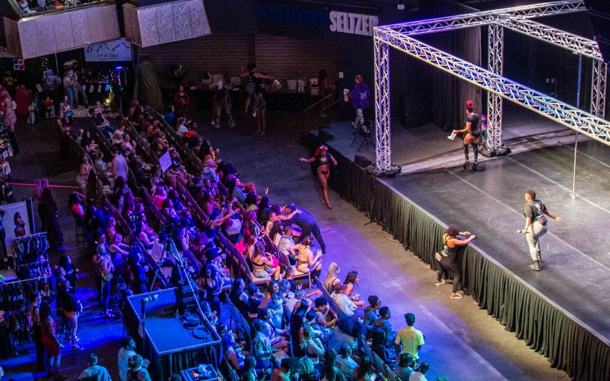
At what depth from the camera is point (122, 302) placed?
15008mm

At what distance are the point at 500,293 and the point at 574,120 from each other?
8.75ft

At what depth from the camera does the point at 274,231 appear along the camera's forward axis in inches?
638

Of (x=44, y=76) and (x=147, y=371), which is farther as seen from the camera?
(x=44, y=76)

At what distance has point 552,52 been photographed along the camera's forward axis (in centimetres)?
2243

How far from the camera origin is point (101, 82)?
80.1 ft

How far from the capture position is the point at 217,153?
19614mm

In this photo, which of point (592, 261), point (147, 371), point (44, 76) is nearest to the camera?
point (147, 371)

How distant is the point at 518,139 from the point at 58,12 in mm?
10043

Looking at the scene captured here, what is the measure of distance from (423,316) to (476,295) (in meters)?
0.94

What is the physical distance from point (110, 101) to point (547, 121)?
31.1ft

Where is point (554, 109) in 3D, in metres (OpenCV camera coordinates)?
(3.28, -1.09, 14.70)

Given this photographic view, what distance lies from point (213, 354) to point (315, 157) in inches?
280

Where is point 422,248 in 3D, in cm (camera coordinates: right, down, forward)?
(182, 89, 1735)

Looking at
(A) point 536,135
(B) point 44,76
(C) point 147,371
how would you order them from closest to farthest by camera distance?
(C) point 147,371 → (A) point 536,135 → (B) point 44,76

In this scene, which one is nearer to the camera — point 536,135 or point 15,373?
point 15,373

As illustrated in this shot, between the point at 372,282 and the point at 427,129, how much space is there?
561 centimetres

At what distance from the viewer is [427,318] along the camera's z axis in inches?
616

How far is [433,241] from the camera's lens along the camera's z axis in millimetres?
16967

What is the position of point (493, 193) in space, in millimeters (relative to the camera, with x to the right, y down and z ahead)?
(3037, 31, 18095)

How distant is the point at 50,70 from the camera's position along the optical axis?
80.5ft

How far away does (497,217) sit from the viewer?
56.4 ft

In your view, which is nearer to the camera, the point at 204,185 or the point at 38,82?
the point at 204,185
